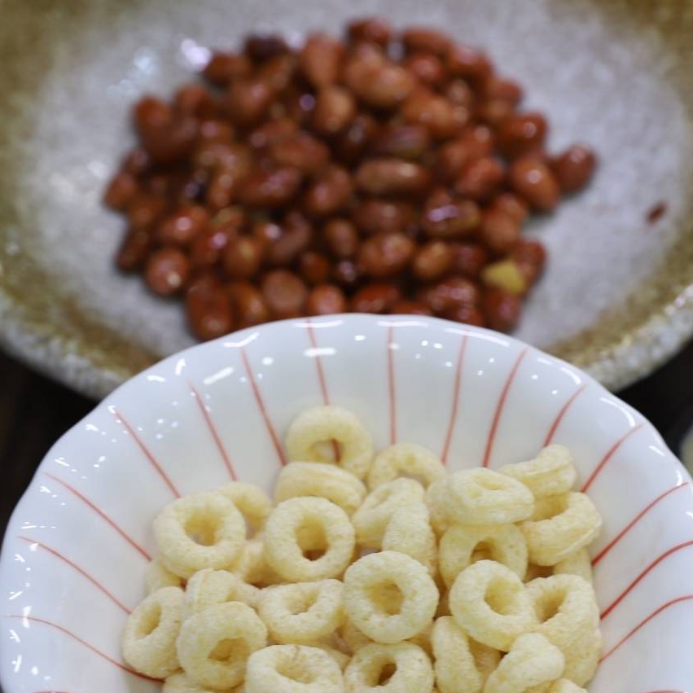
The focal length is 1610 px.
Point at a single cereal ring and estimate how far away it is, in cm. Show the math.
Pixel: (480, 497)
Edges: (427, 497), (532, 499)
Apparent size = sqrt((532 - 427)^2 + (499 - 497)^2) = 105 px
Real size ≈ 1.9 cm
Depth = focal length * real size / apparent size = 1610 * 1.9 / 105 = 29.1 cm
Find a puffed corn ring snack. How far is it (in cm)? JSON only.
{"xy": [295, 684], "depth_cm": 27.3}
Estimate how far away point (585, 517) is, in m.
0.30
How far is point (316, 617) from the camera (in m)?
0.29
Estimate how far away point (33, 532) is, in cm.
29.1
